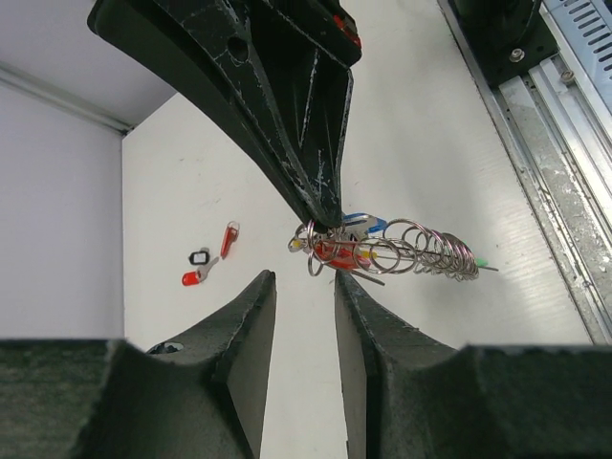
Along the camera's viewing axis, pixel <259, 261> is 55.1 centimeters out.
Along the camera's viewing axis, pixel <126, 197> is 80.9 centimeters out.
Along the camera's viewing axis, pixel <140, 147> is 81.9 centimeters out.
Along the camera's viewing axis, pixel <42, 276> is 65.7 centimeters out.
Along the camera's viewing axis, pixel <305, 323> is 48.4 centimeters out.
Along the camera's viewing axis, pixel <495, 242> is 37.5 centimeters out.
